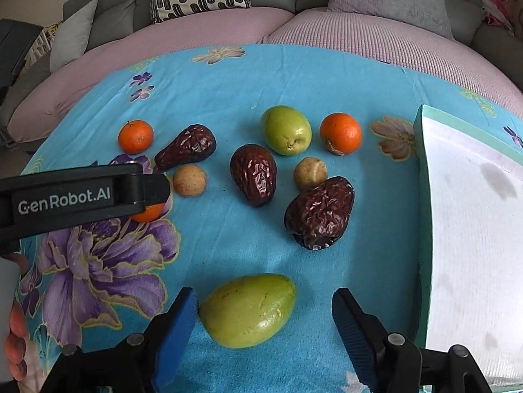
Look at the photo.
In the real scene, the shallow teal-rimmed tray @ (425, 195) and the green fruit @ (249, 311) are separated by 13.7 cm, point to point.
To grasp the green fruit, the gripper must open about 3.7 cm.
